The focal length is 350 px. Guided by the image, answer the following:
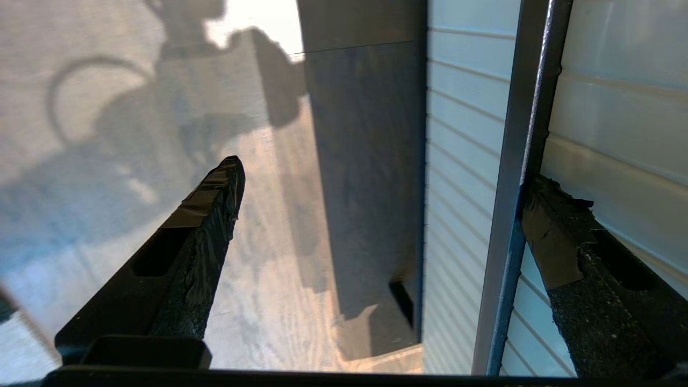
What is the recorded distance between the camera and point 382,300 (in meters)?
0.517

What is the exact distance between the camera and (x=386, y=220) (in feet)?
1.470

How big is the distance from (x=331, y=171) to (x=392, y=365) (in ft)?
1.283

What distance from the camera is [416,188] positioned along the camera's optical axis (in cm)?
43.6

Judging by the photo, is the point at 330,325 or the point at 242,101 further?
the point at 330,325

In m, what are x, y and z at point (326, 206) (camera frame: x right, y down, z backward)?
(-0.024, 0.014, -0.419)

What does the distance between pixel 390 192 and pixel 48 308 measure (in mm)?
422

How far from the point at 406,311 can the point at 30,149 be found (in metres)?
0.501

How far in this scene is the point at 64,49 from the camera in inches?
11.38

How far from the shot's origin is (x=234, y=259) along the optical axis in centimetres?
42.3

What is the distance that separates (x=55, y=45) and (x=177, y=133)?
0.373 feet

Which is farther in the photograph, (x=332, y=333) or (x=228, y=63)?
(x=332, y=333)

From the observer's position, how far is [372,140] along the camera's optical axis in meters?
0.390

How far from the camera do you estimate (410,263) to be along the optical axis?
1.621 ft

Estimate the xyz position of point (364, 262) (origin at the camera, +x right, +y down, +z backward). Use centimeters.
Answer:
(2.5, 9.2, -47.3)

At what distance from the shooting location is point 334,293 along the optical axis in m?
0.488

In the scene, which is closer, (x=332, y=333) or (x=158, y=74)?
(x=158, y=74)

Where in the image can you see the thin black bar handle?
(515, 188)
